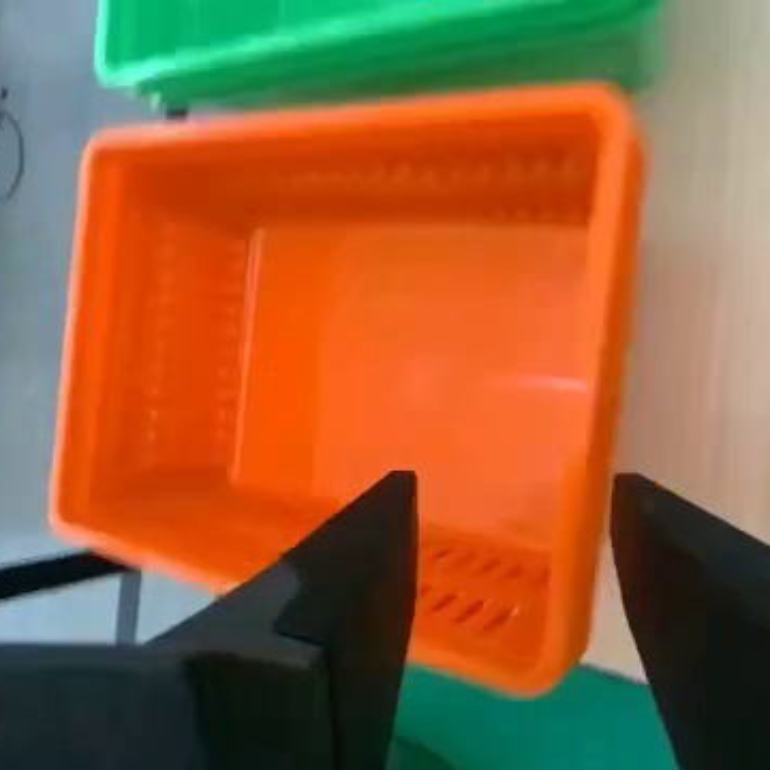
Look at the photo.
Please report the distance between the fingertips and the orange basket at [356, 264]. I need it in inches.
roughly 6.0 in
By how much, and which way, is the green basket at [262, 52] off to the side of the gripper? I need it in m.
0.060 m left
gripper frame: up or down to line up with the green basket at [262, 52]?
up
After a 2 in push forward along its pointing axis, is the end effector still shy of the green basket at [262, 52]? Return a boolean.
true
